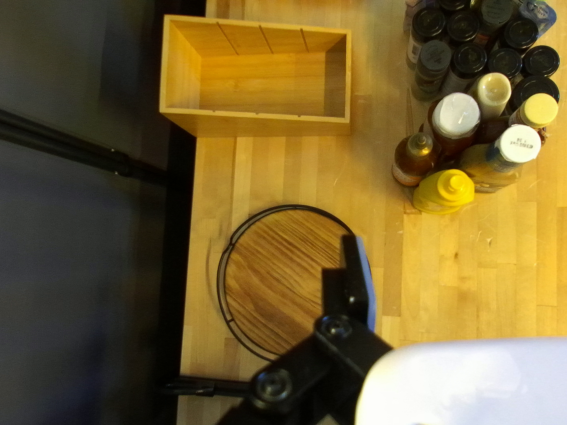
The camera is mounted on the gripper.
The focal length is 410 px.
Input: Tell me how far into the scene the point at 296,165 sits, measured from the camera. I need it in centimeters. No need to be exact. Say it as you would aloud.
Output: sixty-nine centimetres
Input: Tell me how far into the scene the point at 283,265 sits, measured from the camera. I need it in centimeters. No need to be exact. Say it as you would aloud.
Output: sixty-five centimetres
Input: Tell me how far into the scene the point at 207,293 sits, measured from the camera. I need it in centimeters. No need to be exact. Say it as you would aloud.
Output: seventy centimetres
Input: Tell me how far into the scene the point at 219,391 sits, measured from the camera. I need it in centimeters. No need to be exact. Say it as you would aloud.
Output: sixty-five centimetres
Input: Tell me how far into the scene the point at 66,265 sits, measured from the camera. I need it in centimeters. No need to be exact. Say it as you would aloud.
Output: sixty-six centimetres
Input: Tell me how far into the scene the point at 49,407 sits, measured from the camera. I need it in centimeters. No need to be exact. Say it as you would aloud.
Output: sixty-two centimetres
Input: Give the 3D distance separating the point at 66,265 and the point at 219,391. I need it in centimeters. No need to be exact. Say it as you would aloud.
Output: thirty-one centimetres
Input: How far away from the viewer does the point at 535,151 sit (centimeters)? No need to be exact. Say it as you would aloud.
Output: forty-two centimetres
